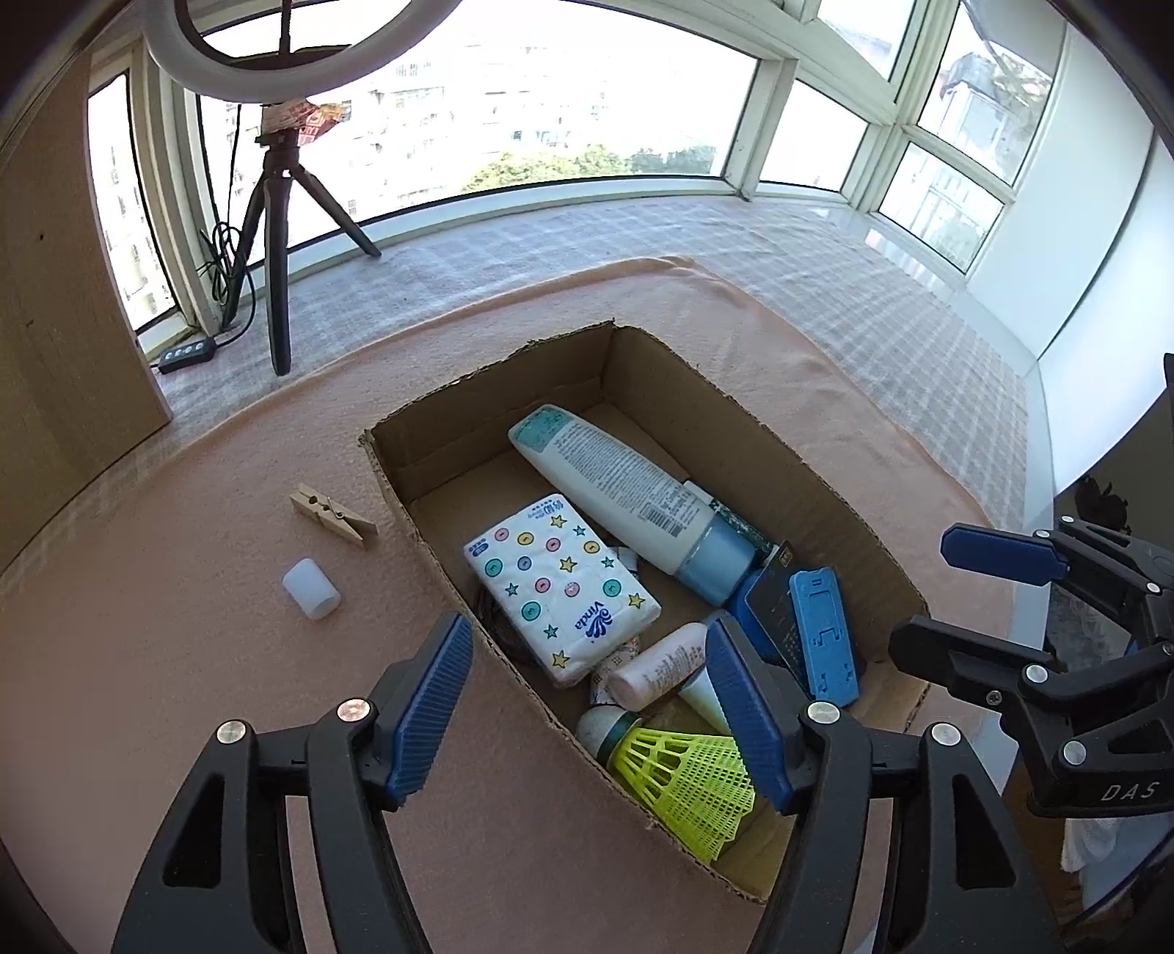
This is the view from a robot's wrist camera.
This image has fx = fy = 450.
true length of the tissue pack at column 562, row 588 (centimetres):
7.4
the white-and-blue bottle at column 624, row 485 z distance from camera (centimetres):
22.4
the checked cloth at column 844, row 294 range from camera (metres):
0.525
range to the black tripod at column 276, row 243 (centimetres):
23.7
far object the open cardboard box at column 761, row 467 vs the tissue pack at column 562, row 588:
open cardboard box
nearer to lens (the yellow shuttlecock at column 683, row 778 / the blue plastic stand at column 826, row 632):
yellow shuttlecock
